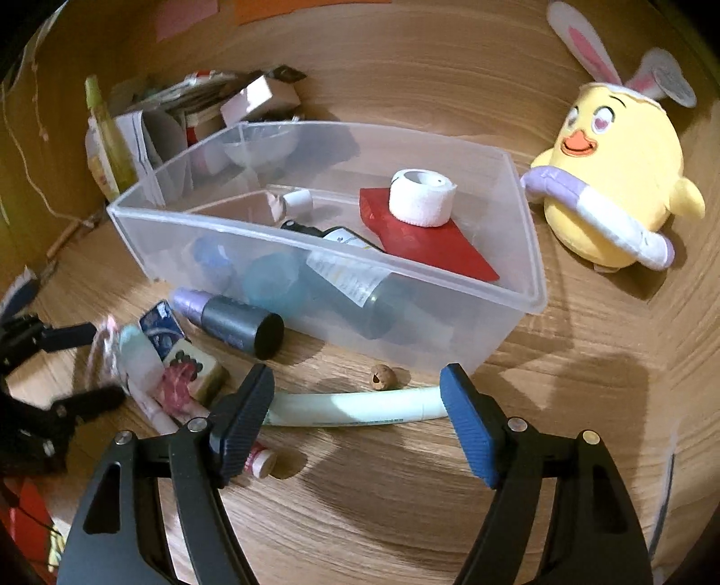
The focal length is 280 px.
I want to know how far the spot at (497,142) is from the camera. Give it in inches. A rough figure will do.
The depth is 10 in.

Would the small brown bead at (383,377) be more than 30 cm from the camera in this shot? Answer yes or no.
No.

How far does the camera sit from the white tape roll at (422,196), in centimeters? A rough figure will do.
Maybe 15 cm.

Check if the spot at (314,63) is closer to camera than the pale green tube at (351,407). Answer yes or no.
No.

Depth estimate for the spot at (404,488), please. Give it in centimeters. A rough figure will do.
The depth is 10 cm.

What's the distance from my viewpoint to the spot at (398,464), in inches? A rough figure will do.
Roughly 4 in from the viewpoint.

